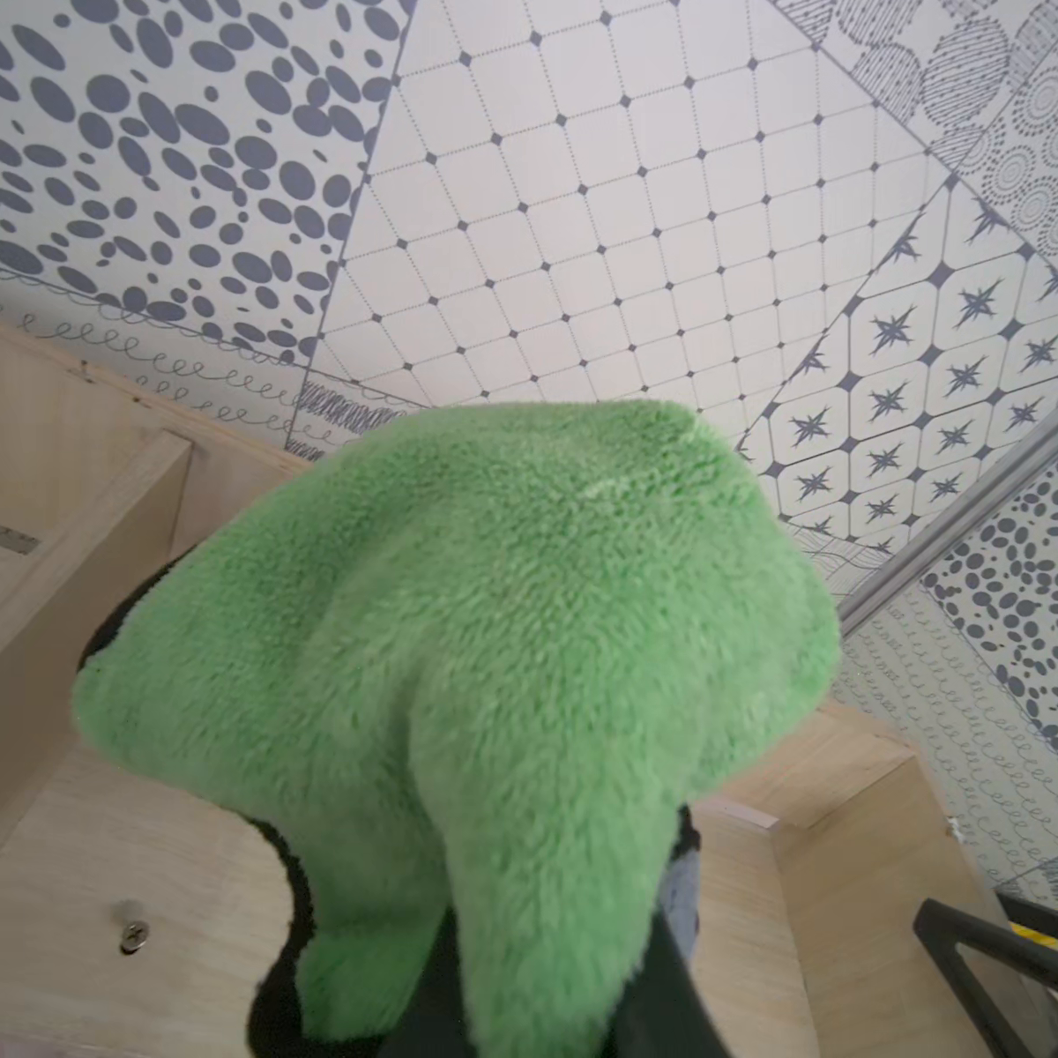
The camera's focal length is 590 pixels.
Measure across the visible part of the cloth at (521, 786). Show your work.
Physical size: about 8.5 cm
Edges: (340, 448), (626, 982)
Size in the image = sqrt((626 - 340)^2 + (982 - 448)^2) = 606 px
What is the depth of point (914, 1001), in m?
0.280
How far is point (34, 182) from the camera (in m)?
0.348
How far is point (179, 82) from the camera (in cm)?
33.3
